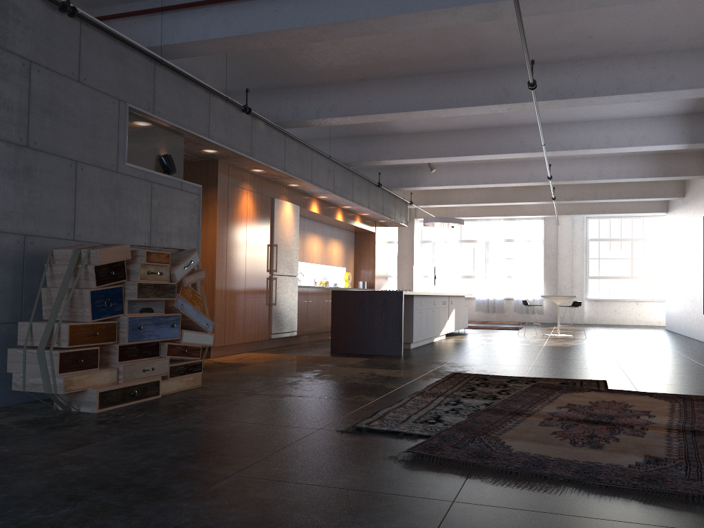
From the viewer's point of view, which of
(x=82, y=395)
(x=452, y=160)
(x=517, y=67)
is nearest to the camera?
(x=82, y=395)

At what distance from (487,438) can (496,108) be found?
5.78 m

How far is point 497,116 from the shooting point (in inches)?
408

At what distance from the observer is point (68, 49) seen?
5226mm

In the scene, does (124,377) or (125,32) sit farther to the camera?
(125,32)

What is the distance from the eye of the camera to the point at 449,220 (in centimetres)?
1460

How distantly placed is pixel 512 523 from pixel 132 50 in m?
5.63

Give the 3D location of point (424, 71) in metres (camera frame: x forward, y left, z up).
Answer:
(8.35, -0.64, 2.82)

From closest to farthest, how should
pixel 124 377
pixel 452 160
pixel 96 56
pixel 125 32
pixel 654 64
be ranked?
pixel 124 377, pixel 96 56, pixel 125 32, pixel 654 64, pixel 452 160

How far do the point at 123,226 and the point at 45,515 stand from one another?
391cm

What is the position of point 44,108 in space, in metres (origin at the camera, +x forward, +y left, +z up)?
(4.99, 2.74, 1.39)

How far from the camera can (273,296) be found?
9.80m

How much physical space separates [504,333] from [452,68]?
8.37 meters

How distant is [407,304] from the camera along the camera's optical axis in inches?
401

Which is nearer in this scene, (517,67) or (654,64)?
(654,64)

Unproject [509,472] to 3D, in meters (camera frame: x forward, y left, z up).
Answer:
(3.07, -0.66, -0.98)

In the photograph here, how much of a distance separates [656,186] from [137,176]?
1347 cm

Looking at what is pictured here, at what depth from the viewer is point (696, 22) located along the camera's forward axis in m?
6.74

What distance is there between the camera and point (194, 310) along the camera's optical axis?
5.76 meters

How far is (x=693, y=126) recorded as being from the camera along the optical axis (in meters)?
10.0

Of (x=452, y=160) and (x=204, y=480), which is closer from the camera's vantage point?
(x=204, y=480)

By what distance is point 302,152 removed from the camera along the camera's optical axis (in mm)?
9778

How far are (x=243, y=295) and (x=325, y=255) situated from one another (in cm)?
454
